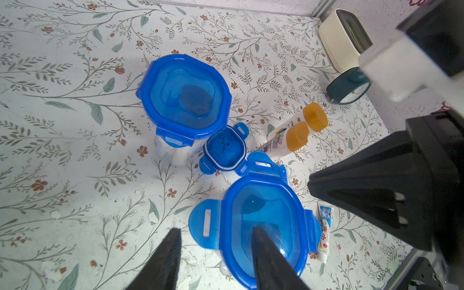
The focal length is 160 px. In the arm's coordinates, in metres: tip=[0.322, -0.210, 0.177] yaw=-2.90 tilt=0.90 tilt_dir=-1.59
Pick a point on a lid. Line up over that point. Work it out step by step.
Lid: at (182, 93)
Spot straight below the gripper: (186, 222)
Gap right in the image ~ -0.029 m
Gap up in the image ~ 0.114 m
Image right, in the arm's axes = (cos(yaw), sin(yaw)) = (cos(-2.90), sin(-2.90)) = (-0.971, -0.239)
Image up, in the arm's axes = (-sin(yaw), cos(yaw)) = (0.239, -0.971)
Move = gap right * image right + gap up * image up = -0.029 * (-0.971, -0.239) + 0.114 * (0.239, -0.971) = (0.055, -0.104) m
Goal = tip + move = (0.322, -0.210) + (0.055, -0.104) = (0.377, -0.314) m
Distance to move = sqrt(0.055**2 + (-0.104)**2) = 0.118 m
Lined up before the move (within 0.02 m)? 0.118 >= 0.02, so no
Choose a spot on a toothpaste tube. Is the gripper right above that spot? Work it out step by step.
Toothpaste tube: at (326, 208)
Spot straight below the gripper: (186, 222)
Gap right in the image ~ 0.273 m
Gap up in the image ~ 0.018 m
Image right, in the arm's axes = (cos(yaw), sin(yaw)) = (cos(-2.90), sin(-2.90)) = (-0.971, -0.239)
Image up, in the arm's axes = (-sin(yaw), cos(yaw)) = (0.239, -0.971)
Move = gap right * image right + gap up * image up = 0.273 * (-0.971, -0.239) + 0.018 * (0.239, -0.971) = (-0.261, -0.083) m
Goal = tip + move = (0.322, -0.210) + (-0.261, -0.083) = (0.061, -0.293) m
Distance to move = sqrt((-0.261)**2 + (-0.083)**2) = 0.274 m
Lined up (within 0.02 m)? 0.274 >= 0.02, so no
